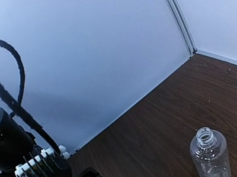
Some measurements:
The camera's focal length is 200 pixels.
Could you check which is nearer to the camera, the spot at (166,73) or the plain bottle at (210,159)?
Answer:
The plain bottle at (210,159).
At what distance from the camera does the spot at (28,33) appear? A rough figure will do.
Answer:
22 inches.
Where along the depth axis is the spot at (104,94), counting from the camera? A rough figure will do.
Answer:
29 inches.
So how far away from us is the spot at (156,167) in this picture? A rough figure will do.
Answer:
19 inches.
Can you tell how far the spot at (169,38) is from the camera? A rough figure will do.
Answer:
31 inches.
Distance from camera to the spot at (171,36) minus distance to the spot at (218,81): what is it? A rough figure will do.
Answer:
8 inches.
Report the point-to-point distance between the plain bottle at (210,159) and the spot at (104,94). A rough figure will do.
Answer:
20 inches.
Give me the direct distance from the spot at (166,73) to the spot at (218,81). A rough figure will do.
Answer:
11 inches.
